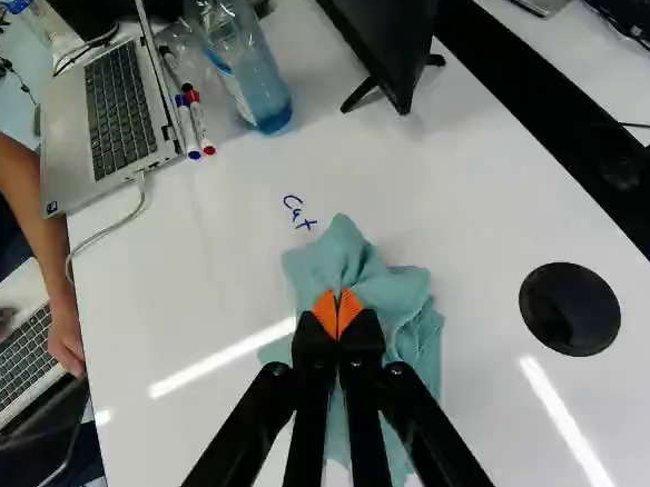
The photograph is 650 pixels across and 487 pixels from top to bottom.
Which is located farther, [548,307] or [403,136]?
[403,136]

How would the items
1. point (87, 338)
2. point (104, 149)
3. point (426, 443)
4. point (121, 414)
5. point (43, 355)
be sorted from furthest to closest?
point (43, 355) > point (104, 149) > point (87, 338) > point (121, 414) > point (426, 443)

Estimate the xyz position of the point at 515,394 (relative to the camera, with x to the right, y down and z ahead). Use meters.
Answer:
(0.172, 0.136, 0.224)

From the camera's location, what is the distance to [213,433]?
258 mm

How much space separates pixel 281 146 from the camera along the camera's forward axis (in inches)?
14.50

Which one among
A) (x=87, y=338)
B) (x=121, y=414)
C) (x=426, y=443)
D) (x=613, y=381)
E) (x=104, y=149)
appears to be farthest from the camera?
(x=104, y=149)

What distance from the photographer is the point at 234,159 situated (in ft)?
1.23

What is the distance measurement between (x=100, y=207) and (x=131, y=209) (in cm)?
5.4

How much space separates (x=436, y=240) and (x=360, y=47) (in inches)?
9.87

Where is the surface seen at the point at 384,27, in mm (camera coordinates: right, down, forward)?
(57, -206, 258)

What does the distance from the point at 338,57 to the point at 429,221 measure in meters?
0.29

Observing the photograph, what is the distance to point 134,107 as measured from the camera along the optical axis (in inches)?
16.72

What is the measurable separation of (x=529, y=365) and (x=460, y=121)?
282mm

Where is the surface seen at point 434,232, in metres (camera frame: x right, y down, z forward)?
(0.121, -0.012, 0.288)

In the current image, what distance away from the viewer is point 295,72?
1.347ft

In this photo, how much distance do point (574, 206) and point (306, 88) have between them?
0.37m

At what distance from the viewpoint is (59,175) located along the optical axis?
0.41m

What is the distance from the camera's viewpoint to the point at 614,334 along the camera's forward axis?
22.5 centimetres

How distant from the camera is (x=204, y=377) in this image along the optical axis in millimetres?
278

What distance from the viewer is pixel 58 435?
488 millimetres

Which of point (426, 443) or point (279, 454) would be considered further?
point (279, 454)

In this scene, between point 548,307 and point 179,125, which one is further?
point 179,125

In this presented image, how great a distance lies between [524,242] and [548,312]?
0.07 m
